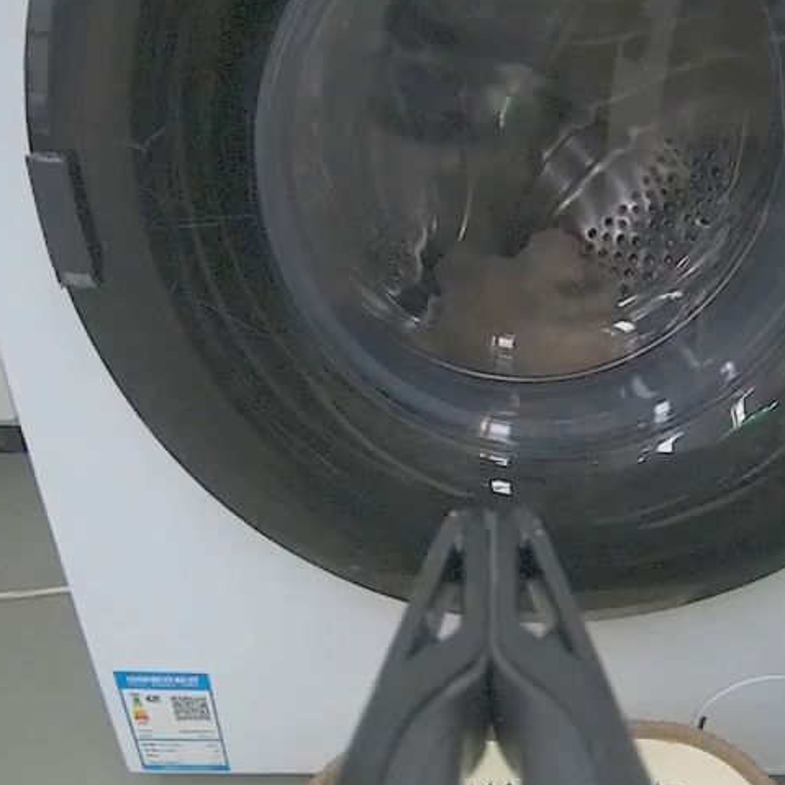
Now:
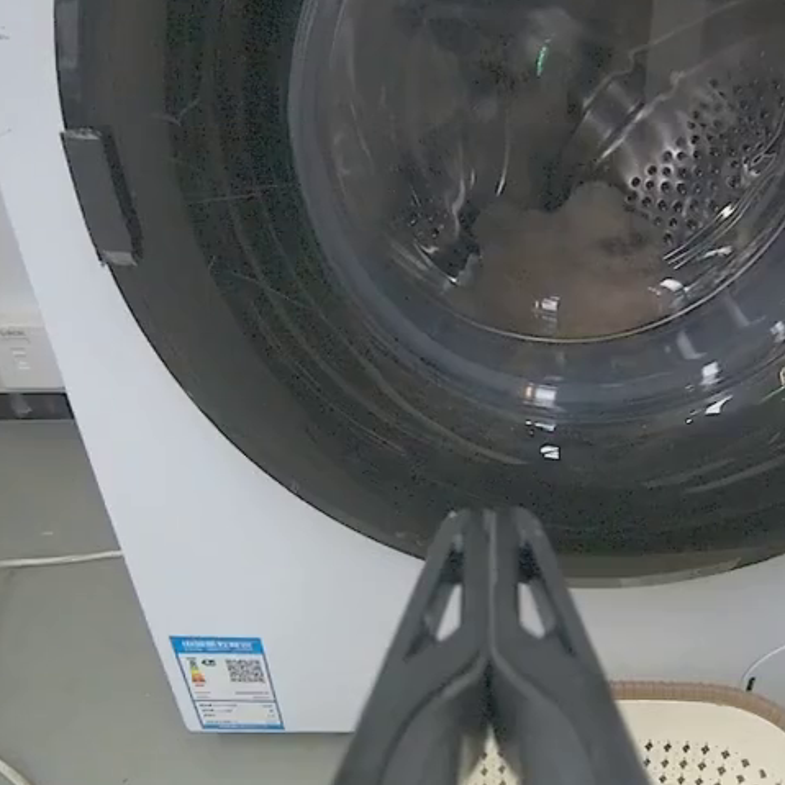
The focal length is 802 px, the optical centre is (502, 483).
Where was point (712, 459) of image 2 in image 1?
[664, 497]
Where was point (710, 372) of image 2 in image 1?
[662, 410]
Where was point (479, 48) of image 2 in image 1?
[443, 95]
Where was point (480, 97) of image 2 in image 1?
[443, 143]
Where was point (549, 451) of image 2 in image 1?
[500, 486]
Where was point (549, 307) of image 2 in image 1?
[506, 345]
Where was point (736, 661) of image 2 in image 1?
[687, 699]
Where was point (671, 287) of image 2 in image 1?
[624, 329]
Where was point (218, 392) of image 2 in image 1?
[174, 419]
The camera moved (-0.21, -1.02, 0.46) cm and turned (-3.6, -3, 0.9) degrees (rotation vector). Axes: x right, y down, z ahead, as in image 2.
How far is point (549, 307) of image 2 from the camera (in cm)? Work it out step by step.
Same point in image 1: (506, 345)
Lens distortion: small
Corrected for the turn = (506, 345) rotated by (3.6, 3, -0.9) degrees = (546, 292)
Parallax in y = 292 - 307 = -15 px
Pixels from centre = 292 - 483 = -191 px
Depth = (focal length × move down - pixels from centre × move ahead) / parallax = (802 × (-1.02) - (-191) × 0.46) / (-15) = (-818.04 - (-87.86)) / (-15) = -730.18 / (-15) = 48.7 cm
